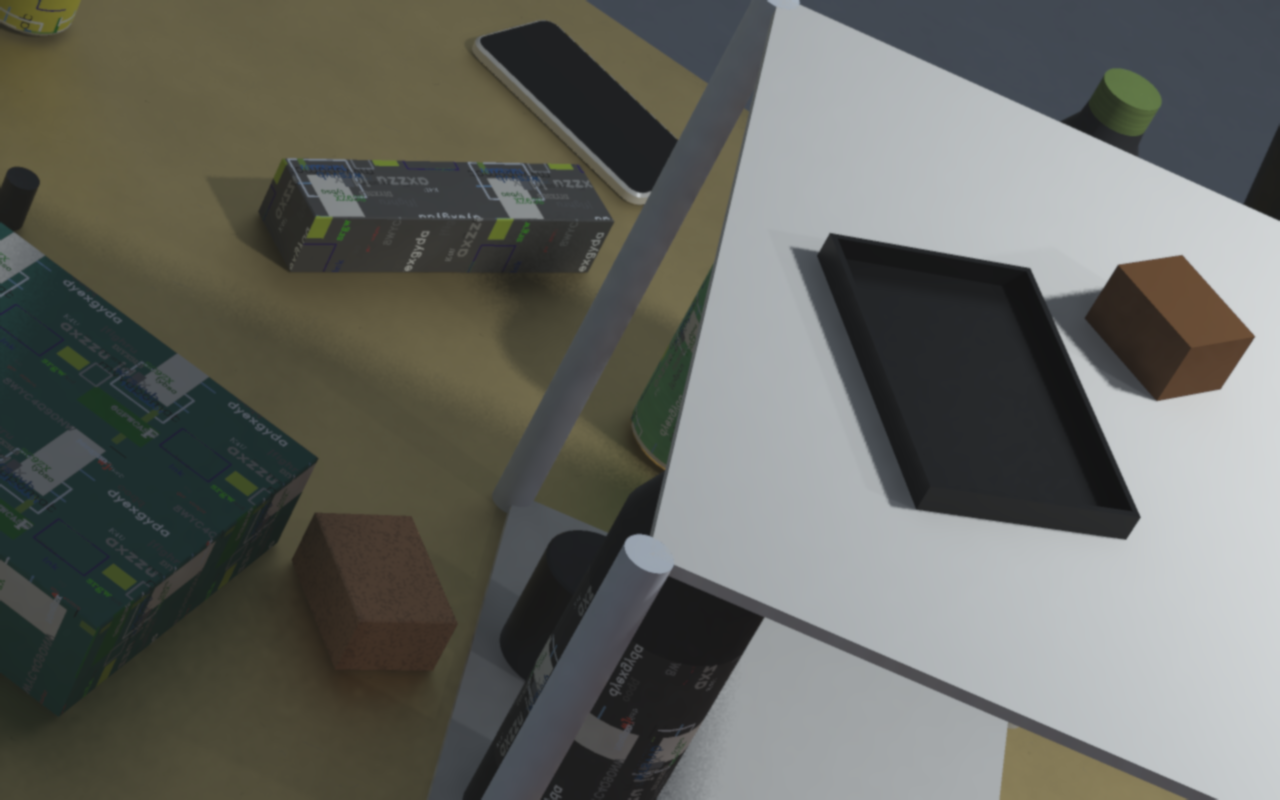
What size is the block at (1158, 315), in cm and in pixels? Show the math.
Physical size ≈ 6.9 cm
Endpoints: (1115, 268), (1222, 386)
Apparent size = √((1222 − 1115)² + (386 − 268)²) = 159 px
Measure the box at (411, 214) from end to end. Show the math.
Physical size ≈ 19.0 cm
Endpoints: (259, 214), (610, 216)
Apparent size = √((610 − 259)² + (216 − 214)²) = 351 px
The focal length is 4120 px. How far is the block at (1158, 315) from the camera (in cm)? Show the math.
Distance from the camera = focal length × physical size / apparent size = 4120 × 6.9 / 159 = 178.8 cm
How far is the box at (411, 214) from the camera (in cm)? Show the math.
Distance from the camera = focal length × physical size / apparent size = 4120 × 19.0 / 351 = 223.0 cm
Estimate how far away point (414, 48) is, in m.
2.287
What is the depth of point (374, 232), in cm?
209.6
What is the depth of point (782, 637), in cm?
202.5
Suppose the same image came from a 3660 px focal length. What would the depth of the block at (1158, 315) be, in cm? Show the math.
Distance from the camera = focal length × physical size / apparent size = 3660 × 6.9 / 159 = 158.8 cm
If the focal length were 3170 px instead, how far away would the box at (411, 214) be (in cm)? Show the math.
Distance from the camera = focal length × physical size / apparent size = 3170 × 19.0 / 351 = 171.6 cm
